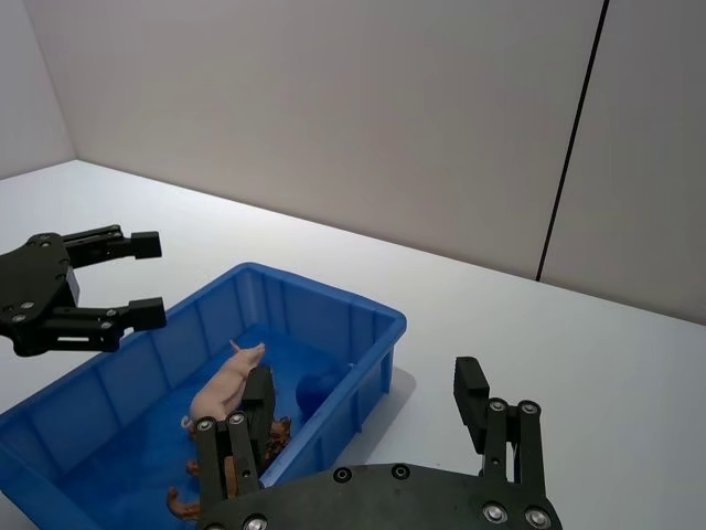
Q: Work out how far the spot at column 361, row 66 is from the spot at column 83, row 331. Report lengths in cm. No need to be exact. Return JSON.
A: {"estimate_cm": 43}
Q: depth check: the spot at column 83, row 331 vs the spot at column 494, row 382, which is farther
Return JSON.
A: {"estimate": "spot at column 494, row 382"}
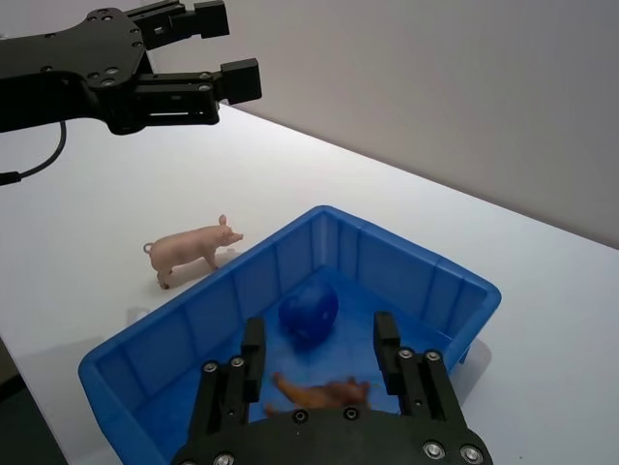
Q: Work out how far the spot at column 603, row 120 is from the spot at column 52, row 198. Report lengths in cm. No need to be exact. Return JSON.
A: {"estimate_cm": 68}
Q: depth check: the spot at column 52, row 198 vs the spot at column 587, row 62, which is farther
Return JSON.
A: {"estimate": "spot at column 52, row 198"}
